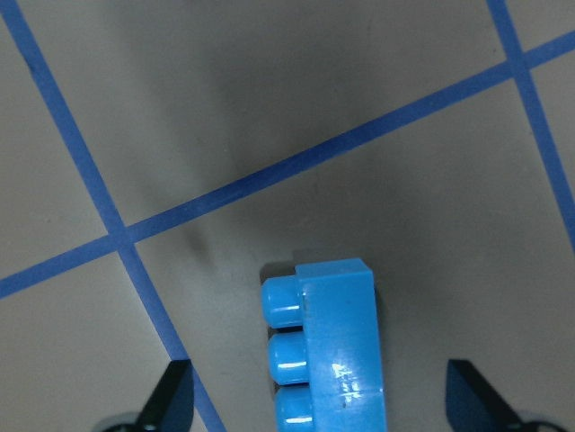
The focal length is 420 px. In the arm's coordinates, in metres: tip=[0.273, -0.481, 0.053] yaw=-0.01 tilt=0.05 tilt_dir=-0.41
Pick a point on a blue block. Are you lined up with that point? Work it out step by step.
Blue block: at (330, 359)
Where the gripper would land: (315, 340)
Gap right in the picture ≈ 0.007 m
Gap up in the picture ≈ -0.009 m
Picture right, in the arm's axes = (cos(yaw), sin(yaw)) = (cos(-0.01), sin(-0.01)) = (1.000, -0.010)
Picture up, in the arm's axes = (-sin(yaw), cos(yaw)) = (0.010, 1.000)
Move = gap right * picture right + gap up * picture up = 0.007 * (1.000, -0.010) + (-0.009) * (0.010, 1.000) = (0.007, -0.009) m
Goal = tip + move = (0.273, -0.481) + (0.007, -0.009) = (0.280, -0.490) m
Length of the move = sqrt(0.007^2 + (-0.009)^2) = 0.011 m
Lined up (within 0.02 m)? 0.011 < 0.02, so yes
